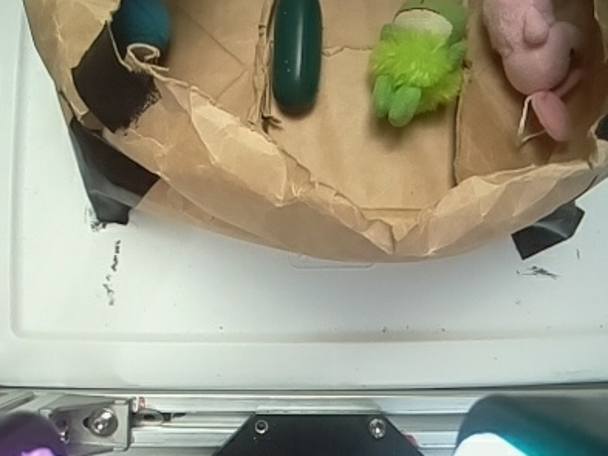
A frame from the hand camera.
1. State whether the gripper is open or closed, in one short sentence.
The gripper is open.
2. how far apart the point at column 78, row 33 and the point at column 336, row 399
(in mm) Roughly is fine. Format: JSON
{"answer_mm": 213}
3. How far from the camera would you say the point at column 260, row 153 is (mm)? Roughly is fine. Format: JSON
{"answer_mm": 163}
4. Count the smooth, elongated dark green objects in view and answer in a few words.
Just one
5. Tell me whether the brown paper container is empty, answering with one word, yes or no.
No
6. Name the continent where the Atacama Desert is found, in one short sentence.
The Atacama Desert is in South America.
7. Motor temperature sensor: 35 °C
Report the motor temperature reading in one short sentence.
The motor temperature is 35 °C.
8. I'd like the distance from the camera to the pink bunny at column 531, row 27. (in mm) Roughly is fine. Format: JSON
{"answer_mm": 266}
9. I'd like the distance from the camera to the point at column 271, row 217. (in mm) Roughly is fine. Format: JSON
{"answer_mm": 171}
